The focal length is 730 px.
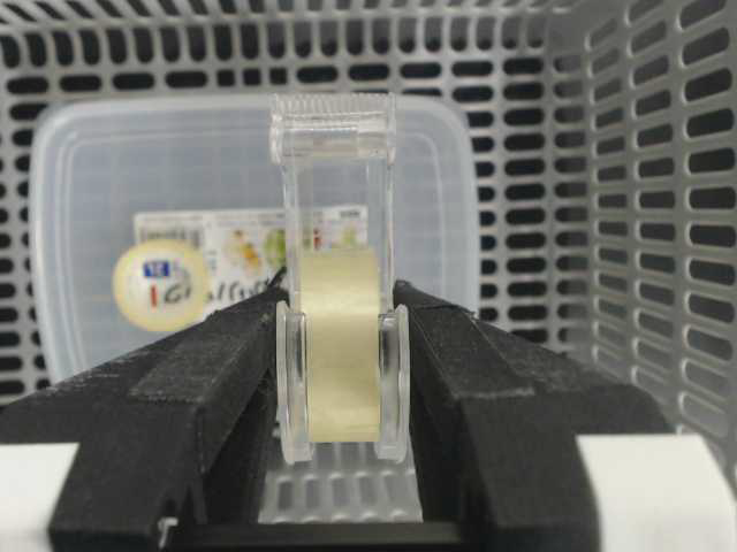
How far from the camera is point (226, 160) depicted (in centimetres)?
35.0

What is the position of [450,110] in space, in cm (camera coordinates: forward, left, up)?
(35.0, -4.6, 7.7)

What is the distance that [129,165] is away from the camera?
34.8cm

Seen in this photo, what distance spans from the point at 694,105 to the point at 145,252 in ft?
0.822

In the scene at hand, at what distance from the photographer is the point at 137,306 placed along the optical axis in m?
0.333

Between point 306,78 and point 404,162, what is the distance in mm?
100

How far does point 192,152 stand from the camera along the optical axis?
34.9 cm

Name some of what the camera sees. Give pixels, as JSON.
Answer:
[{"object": "slotted grey basket", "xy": [645, 230]}, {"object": "tape dispenser", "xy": [335, 346]}]

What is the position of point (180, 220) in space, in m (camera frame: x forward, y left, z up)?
(0.347, 0.083, 0.024)

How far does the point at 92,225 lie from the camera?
1.138 ft

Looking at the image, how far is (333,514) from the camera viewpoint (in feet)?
1.190

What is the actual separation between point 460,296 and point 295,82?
15.5cm

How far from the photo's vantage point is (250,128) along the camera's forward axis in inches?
13.75

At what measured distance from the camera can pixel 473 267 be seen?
13.84 inches

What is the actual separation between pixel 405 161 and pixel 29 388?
244 millimetres
